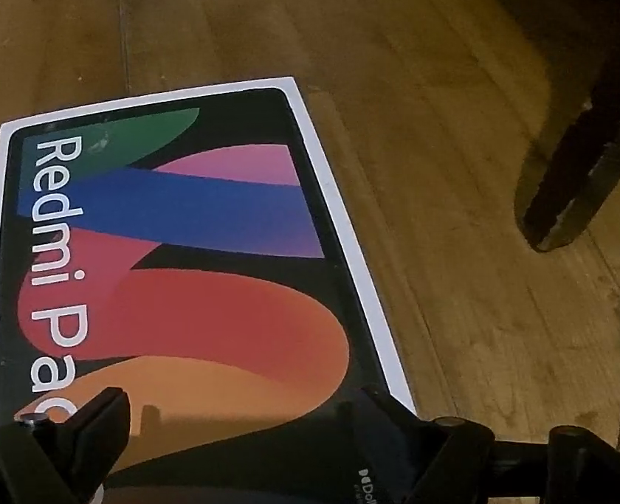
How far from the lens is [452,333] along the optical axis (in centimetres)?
27.2

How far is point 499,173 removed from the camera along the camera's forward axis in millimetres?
340

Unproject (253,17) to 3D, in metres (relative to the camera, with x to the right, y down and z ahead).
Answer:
(-0.042, -0.191, 0.417)

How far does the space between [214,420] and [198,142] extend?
0.473 feet

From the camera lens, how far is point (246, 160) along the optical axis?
0.270 metres

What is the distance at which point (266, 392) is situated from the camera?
20.6 cm

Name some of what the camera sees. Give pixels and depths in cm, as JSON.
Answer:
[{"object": "printed tablet box lid", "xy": [176, 278], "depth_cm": 22.9}]

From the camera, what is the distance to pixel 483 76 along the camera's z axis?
0.399 m

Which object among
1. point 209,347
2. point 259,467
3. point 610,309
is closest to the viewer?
point 259,467

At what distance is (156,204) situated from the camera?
0.821ft

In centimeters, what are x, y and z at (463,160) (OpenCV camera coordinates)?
(9.9, -5.9, 34.3)

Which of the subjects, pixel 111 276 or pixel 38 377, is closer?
pixel 38 377

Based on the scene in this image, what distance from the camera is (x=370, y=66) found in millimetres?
390

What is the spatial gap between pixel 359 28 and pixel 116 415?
0.383 m

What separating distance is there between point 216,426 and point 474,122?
0.275 meters

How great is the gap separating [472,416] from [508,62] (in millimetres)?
301

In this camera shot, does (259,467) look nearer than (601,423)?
Yes

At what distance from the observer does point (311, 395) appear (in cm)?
20.6
